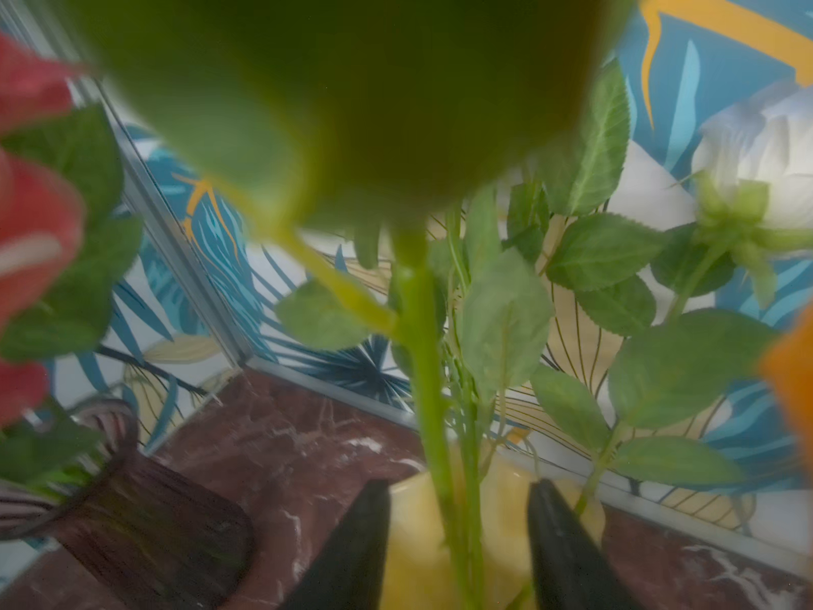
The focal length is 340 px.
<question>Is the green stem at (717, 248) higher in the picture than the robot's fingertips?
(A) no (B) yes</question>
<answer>B</answer>
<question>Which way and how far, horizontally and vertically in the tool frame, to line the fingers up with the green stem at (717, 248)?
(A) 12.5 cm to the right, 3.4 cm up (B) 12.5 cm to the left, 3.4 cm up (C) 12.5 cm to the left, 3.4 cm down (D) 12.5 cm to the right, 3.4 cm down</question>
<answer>A</answer>
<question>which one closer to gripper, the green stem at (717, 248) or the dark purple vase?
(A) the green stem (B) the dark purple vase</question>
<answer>A</answer>
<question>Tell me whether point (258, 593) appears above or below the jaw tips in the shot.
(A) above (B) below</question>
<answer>B</answer>
